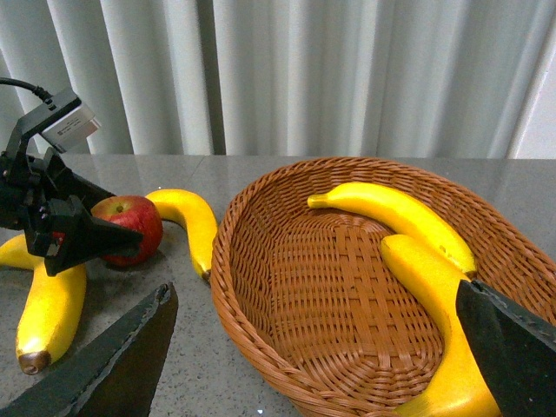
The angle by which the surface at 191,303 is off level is 0°.
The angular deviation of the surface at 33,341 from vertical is 74°.
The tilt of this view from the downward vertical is 61°.
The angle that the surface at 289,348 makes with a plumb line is 87°.
